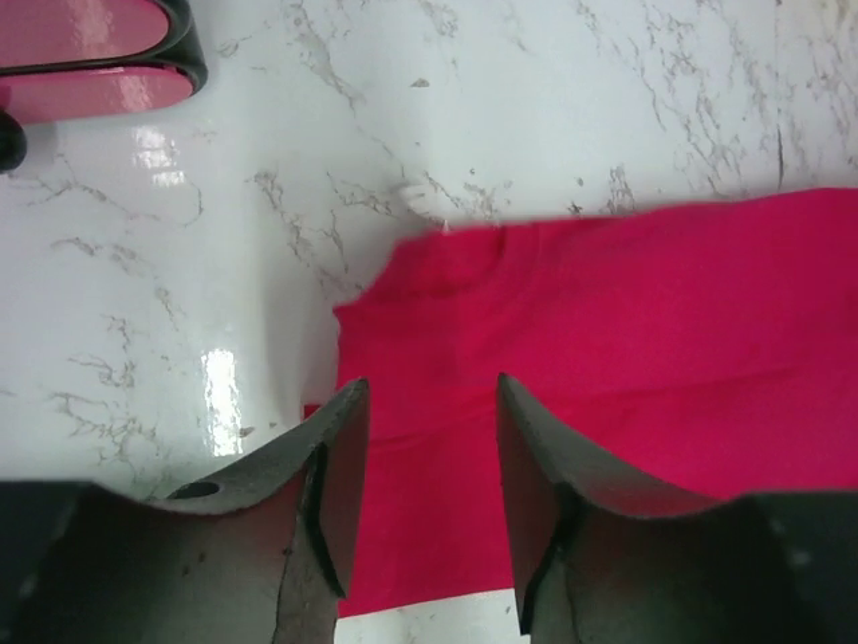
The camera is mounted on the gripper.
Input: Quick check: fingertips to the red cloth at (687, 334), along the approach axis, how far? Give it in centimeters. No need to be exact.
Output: I'd say 14 centimeters.
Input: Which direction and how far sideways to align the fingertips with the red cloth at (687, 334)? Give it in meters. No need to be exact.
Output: From here, 0.17 meters to the right.
